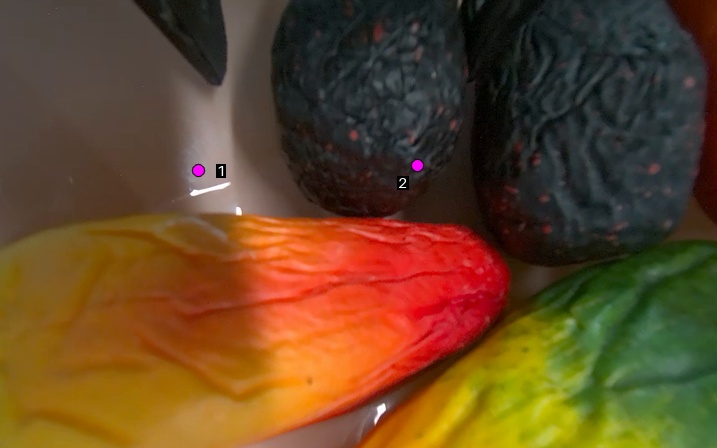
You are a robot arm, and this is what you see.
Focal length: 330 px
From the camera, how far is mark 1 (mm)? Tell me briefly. About 104 mm from the camera.
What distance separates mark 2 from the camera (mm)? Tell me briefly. Estimated at 77 mm.
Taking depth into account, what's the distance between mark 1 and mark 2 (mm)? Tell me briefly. ~70 mm
